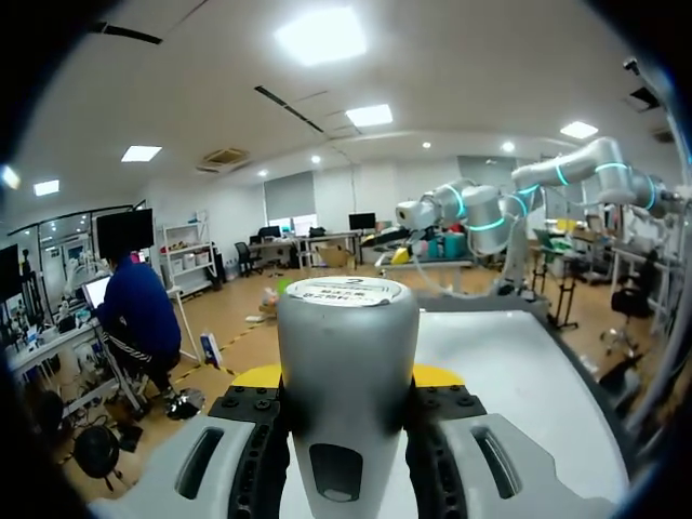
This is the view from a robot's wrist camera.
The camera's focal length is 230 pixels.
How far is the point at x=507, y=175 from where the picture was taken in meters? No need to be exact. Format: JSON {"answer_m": 4.0}
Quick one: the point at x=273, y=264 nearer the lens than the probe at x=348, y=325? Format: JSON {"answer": false}
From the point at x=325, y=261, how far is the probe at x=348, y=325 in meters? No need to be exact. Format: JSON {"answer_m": 3.8}
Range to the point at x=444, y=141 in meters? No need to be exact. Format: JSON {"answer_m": 3.6}
